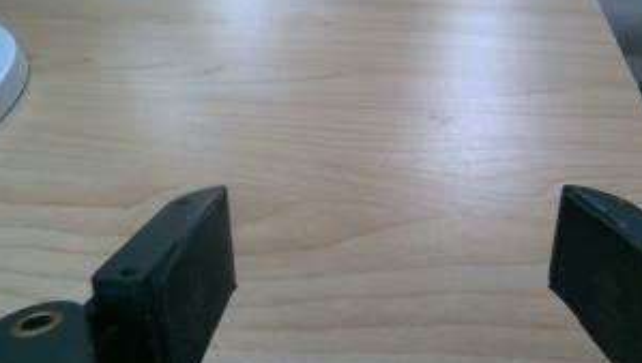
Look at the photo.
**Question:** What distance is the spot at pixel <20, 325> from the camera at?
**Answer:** Somewhere near 6.6 cm.

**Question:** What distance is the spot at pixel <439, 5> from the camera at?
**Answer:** Somewhere near 30.8 cm.

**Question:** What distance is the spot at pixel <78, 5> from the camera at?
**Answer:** Somewhere near 35.0 cm.

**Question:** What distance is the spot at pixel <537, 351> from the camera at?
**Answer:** Somewhere near 12.4 cm.

